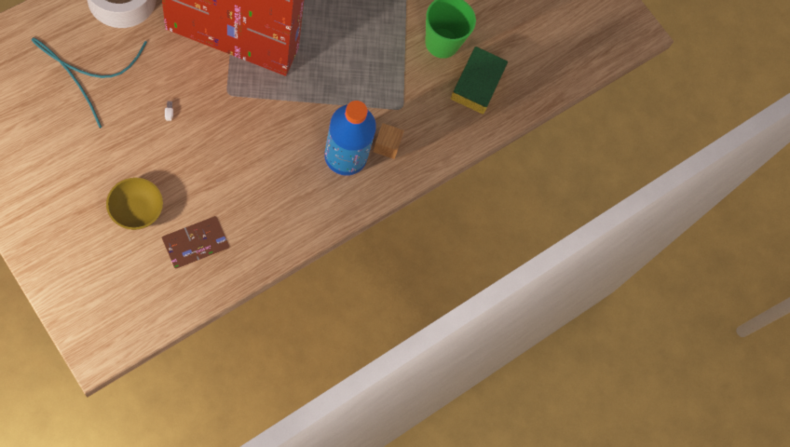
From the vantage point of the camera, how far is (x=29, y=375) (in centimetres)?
231.8

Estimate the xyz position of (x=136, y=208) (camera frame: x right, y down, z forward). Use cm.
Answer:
(-37.9, -2.3, 161.6)

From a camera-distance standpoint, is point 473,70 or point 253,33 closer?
point 253,33

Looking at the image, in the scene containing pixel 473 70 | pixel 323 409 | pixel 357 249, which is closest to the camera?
pixel 323 409

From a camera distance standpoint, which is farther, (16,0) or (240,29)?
(16,0)

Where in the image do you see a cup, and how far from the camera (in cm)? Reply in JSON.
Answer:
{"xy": [448, 25], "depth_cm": 177.6}

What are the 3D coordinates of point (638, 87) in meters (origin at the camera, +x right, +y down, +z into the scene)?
(0.608, -0.341, 2.749)

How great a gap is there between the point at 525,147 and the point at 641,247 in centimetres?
89.9

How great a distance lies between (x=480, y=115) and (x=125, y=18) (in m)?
0.570

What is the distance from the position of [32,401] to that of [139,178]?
0.906m

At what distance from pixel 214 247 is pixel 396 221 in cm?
96.7

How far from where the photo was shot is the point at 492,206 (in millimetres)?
2589

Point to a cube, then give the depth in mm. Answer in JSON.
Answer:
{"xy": [388, 141], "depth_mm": 1672}

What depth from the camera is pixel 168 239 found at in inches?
63.38

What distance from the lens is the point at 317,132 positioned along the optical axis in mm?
1699

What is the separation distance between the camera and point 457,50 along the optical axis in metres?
1.780

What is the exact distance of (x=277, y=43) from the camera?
163.4 centimetres

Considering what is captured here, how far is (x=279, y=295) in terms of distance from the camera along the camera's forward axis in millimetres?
2448

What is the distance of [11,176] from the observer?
5.284 feet
